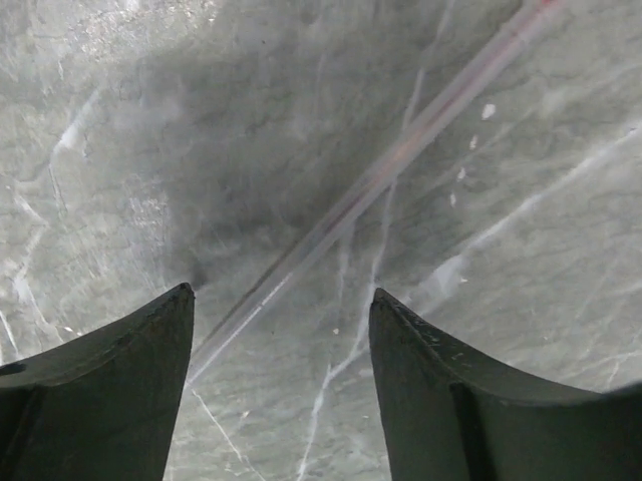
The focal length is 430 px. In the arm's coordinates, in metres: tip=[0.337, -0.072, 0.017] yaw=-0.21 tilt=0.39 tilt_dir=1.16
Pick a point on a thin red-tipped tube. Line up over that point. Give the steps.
Thin red-tipped tube: at (521, 30)
Spot straight below the gripper: (281, 281)
Error right in the picture ≈ 0.065 m
Error up in the picture ≈ 0.081 m
Picture right, in the arm's axes = (cos(yaw), sin(yaw)) = (cos(-0.21), sin(-0.21)) = (0.978, -0.208)
Picture up, in the arm's axes = (-sin(yaw), cos(yaw)) = (0.208, 0.978)
Move = error right × picture right + error up × picture up = 0.065 × (0.978, -0.208) + 0.081 × (0.208, 0.978) = (0.080, 0.066) m
New position = tip + move = (0.337, -0.072) + (0.080, 0.066) = (0.417, -0.006) m
Distance to move = √(0.080² + 0.066²) = 0.104 m
Already lined up (within 0.02 m)? 0.104 ≥ 0.02, so no
